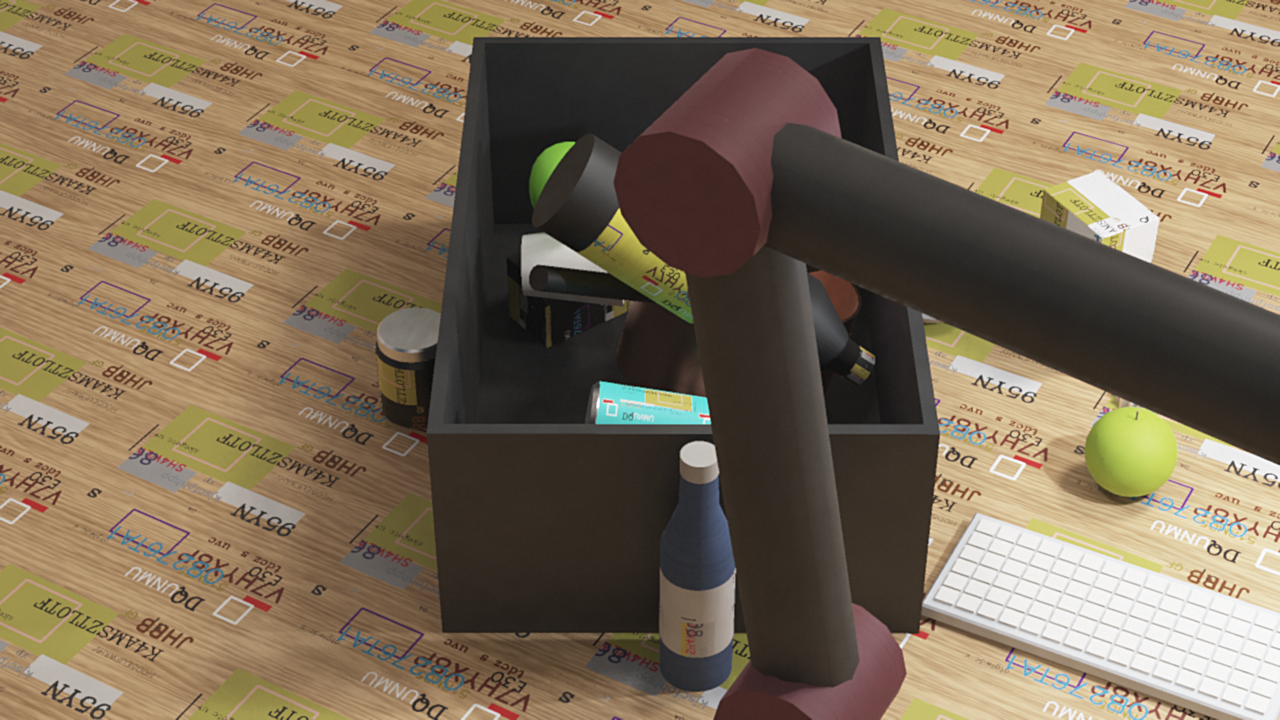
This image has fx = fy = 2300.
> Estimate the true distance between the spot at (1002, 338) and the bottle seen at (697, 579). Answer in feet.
about 1.8 feet
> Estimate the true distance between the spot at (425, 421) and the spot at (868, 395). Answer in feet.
about 1.4 feet
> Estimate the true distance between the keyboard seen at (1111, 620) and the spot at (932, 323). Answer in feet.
about 1.4 feet
